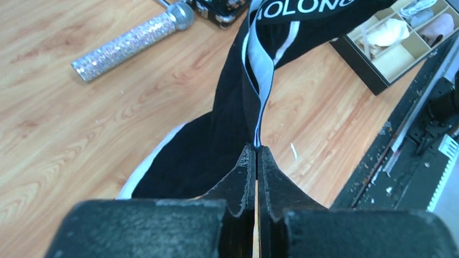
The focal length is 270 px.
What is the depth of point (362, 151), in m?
0.526
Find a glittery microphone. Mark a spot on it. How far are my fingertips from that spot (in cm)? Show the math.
Where the fingertips would meet: pixel (256, 150), depth ≈ 14.9 cm
Glittery microphone: pixel (98, 61), depth ≈ 44.1 cm
Forward = object depth − fingertip depth = 44.1 − 14.9 = 29.2 cm
Right of the fingertips ≈ -26.8 cm
Down from the fingertips ≈ -11.4 cm
Total distance = √(forward² + right² + down²) = √(29.2² + (-26.8)² + (-11.4)²) = 41.2 cm
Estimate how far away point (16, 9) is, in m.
0.476
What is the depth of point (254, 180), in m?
0.099
